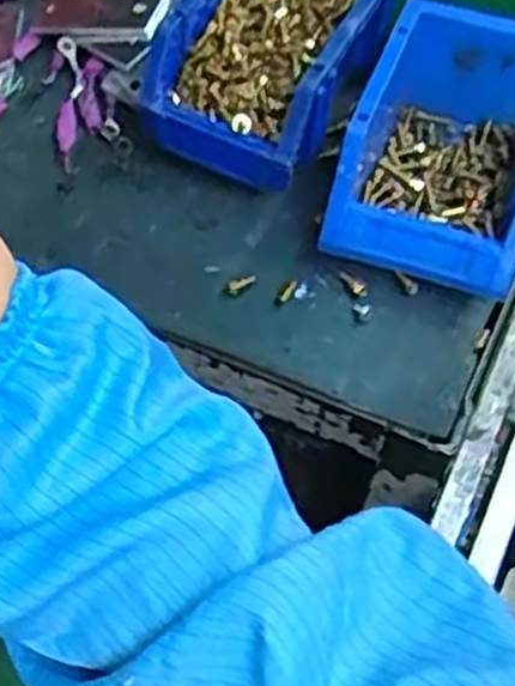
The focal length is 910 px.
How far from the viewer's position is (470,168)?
57.3 centimetres

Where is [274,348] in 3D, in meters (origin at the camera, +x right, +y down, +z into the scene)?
(0.009, 0.005, 0.514)

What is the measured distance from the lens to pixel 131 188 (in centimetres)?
57.8

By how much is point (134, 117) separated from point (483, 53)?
0.21 meters

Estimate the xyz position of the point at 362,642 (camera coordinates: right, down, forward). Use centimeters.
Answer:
(3.1, 9.0, 26.3)

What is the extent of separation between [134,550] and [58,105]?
1.359 feet

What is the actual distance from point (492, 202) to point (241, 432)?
303 mm

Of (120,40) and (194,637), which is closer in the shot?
(194,637)

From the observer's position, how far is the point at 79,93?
24.00 inches

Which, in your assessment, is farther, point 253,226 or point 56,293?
point 253,226

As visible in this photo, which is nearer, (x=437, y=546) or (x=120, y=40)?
(x=437, y=546)

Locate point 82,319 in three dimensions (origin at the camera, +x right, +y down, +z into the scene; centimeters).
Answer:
(-5.3, -0.7, 27.3)

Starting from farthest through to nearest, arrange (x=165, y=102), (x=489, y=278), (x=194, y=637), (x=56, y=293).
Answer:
1. (x=165, y=102)
2. (x=489, y=278)
3. (x=56, y=293)
4. (x=194, y=637)

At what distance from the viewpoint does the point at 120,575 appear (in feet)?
0.88

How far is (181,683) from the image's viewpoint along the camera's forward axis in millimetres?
250

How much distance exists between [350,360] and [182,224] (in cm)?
13.9

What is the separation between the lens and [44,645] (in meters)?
0.29

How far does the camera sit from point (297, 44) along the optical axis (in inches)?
22.62

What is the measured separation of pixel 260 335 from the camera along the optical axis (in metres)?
0.52

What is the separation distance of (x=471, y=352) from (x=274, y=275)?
0.390ft

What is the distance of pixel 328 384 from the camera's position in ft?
1.62

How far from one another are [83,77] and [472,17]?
244 millimetres

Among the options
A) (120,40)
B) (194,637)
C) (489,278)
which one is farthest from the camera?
(120,40)
